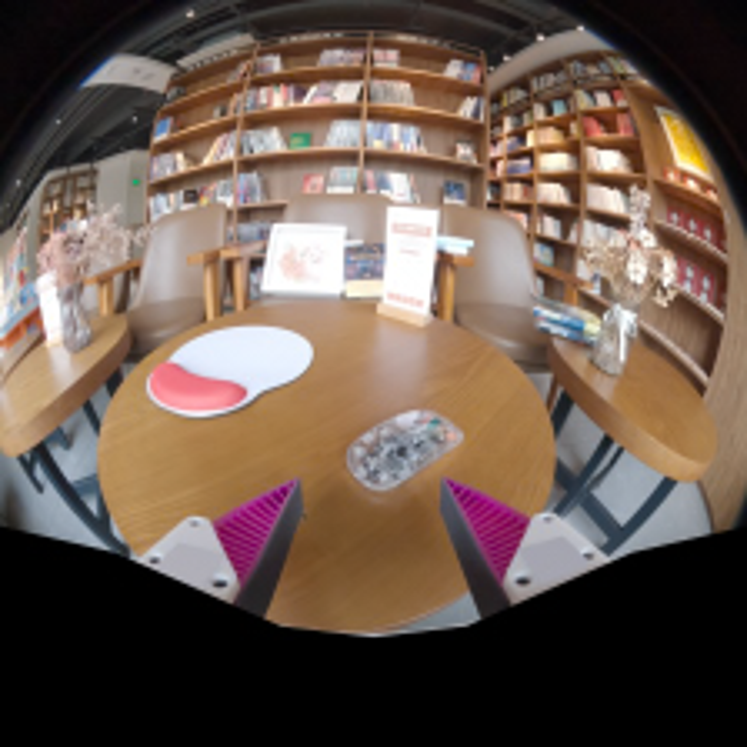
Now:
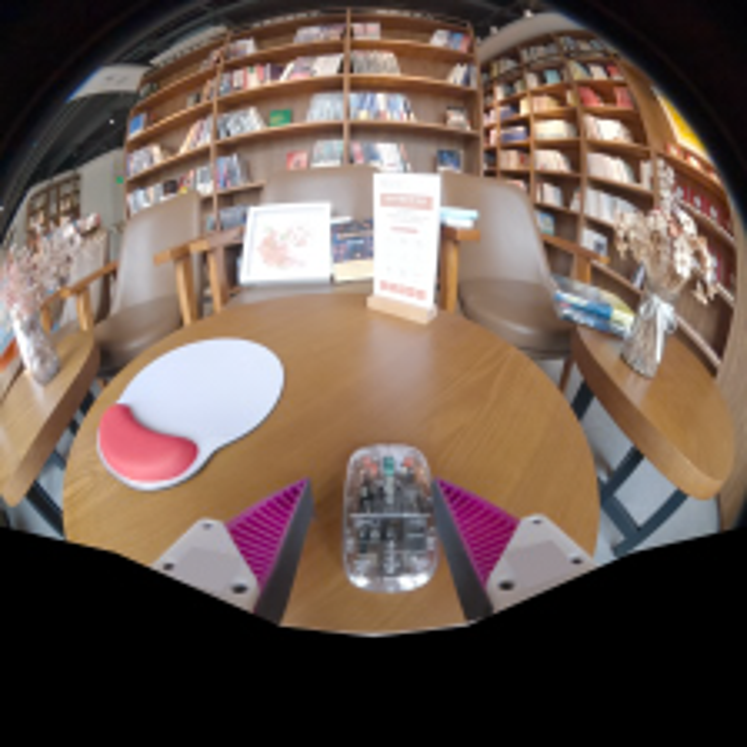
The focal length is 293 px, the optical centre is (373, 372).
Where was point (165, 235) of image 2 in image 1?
[191, 240]
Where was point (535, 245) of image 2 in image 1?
[527, 273]
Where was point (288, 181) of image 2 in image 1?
[308, 203]
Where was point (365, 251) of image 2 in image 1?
[374, 272]
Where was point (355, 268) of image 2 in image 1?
[364, 287]
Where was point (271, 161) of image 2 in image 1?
[289, 182]
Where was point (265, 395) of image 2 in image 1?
[298, 362]
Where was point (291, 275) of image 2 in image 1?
[307, 288]
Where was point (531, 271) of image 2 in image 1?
[523, 297]
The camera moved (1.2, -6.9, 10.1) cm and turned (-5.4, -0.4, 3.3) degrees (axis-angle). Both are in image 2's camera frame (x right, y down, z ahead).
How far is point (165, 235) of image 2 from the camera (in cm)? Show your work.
In image 1: (191, 240)
Lens distortion: too large to triangulate
Estimated depth: about 84.5 cm
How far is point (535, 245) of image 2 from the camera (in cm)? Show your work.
In image 1: (527, 273)
Lens distortion: too large to triangulate
Estimated depth: about 98.8 cm
